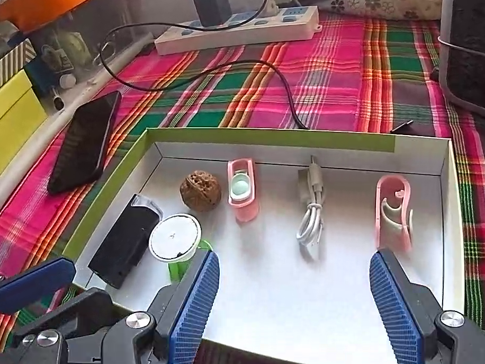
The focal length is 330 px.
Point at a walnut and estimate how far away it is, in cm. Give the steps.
Location: (201, 192)
Edges: (188, 175), (213, 208)
Span in the image = sqrt((213 - 188)^2 + (208 - 175)^2) = 41 px
Real span: about 2.9 cm
Distance = focal length * real span / span in the image = 330 * 2.9 / 41 = 23.3 cm
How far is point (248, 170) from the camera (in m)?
0.230
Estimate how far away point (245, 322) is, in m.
0.170
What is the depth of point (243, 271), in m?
0.193
